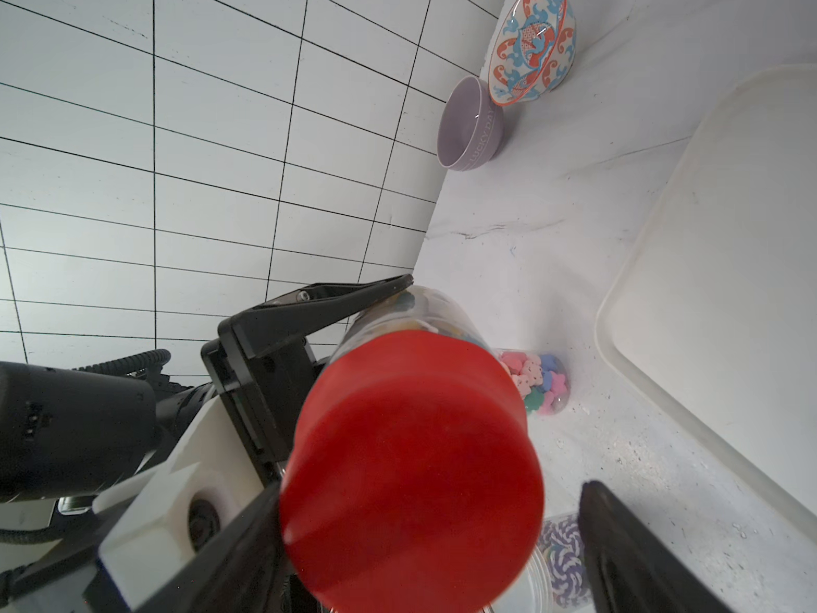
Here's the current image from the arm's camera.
I'm aiming for the white tray located at <775, 316>: left or right from here?
right
For the red lid located at <413, 492>, give the up-or-down offset from the gripper's boresight in the wrist image. Measure in cm.
up: 1.7
What distance is the white tray located at <775, 316> from the camera at, in cm? Just the number.
21.9
